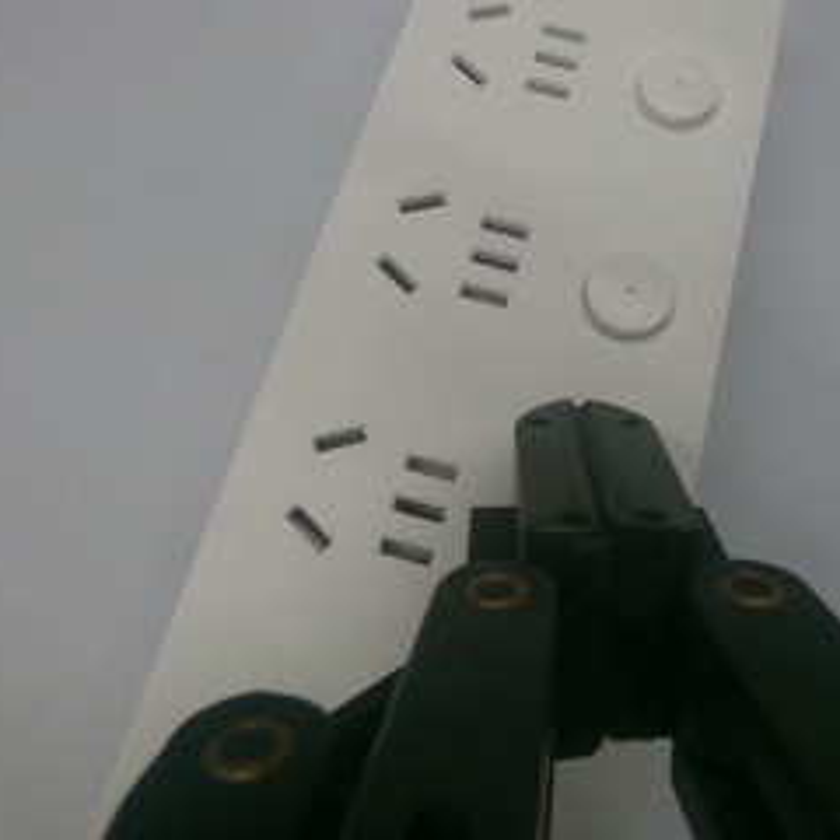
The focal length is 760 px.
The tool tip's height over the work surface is 3 centimetres.
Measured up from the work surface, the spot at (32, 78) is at 0 centimetres.
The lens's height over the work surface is 14 centimetres.
